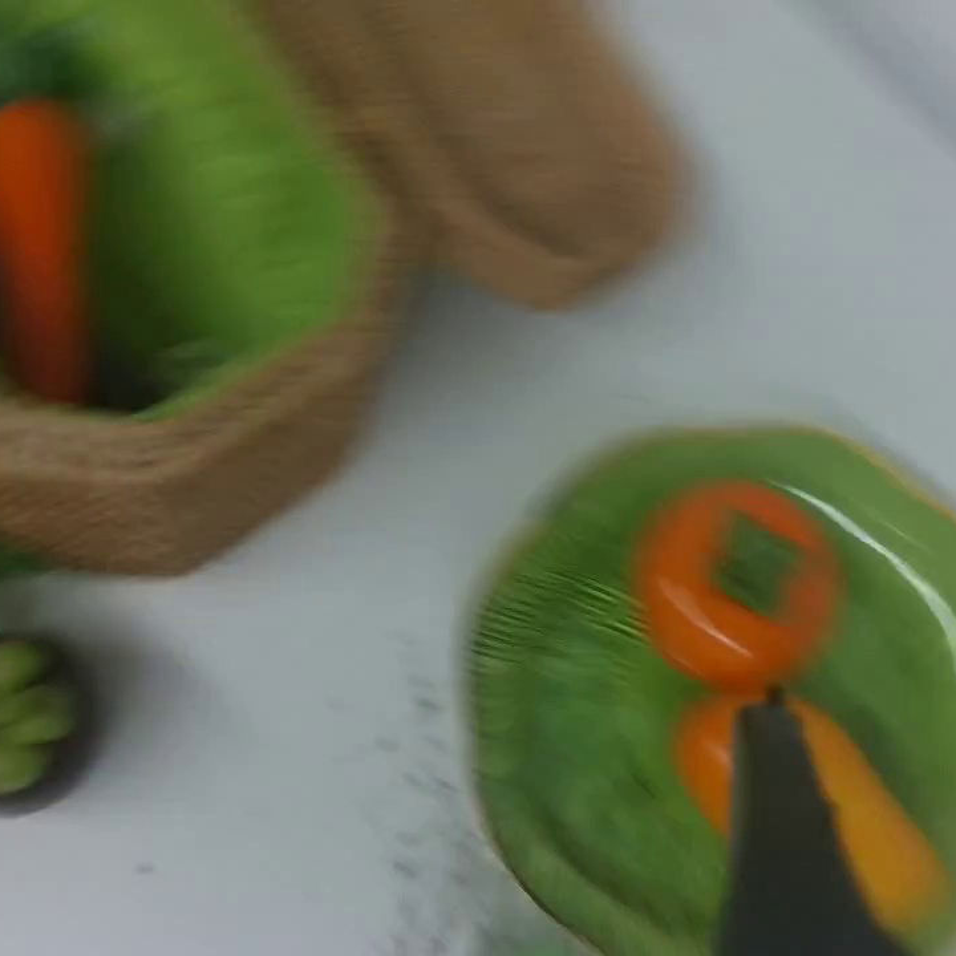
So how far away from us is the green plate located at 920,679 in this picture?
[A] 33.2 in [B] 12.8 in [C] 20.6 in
C
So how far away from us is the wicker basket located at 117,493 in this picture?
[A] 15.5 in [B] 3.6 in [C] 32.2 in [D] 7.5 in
A
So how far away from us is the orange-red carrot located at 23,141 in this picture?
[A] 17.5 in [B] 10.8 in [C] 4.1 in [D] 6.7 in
A
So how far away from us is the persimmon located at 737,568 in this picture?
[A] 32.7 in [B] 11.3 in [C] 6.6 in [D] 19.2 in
D
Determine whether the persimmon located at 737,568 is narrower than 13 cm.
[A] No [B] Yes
B
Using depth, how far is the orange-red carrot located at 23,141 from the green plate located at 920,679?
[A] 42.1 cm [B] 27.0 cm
A
